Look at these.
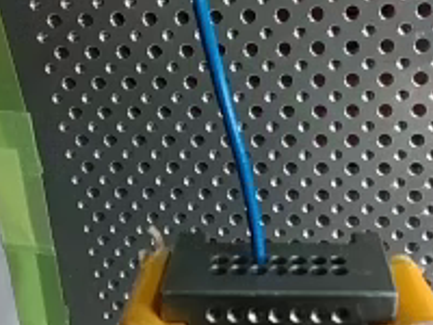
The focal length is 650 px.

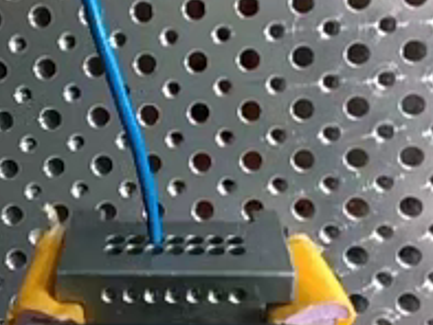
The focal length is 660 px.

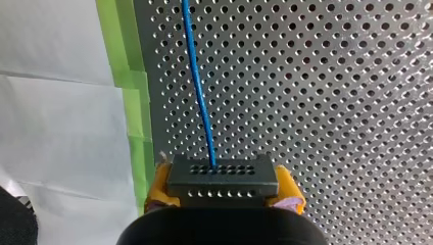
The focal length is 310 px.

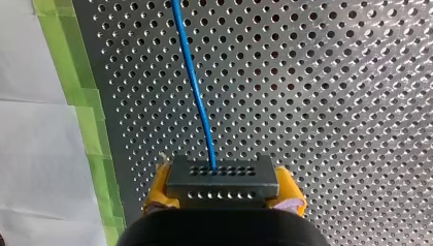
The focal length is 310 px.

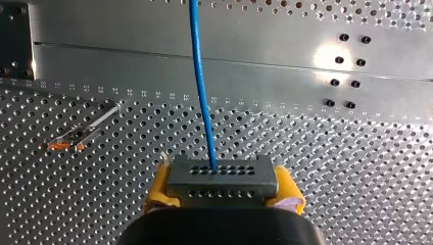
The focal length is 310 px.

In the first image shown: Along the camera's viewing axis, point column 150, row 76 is 41.5 cm out.
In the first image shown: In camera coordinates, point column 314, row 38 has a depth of 38.2 cm.
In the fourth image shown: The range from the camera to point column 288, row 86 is 38.4 cm.
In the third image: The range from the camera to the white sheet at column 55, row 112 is 50.0 cm.
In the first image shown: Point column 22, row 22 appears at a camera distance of 41.6 cm.
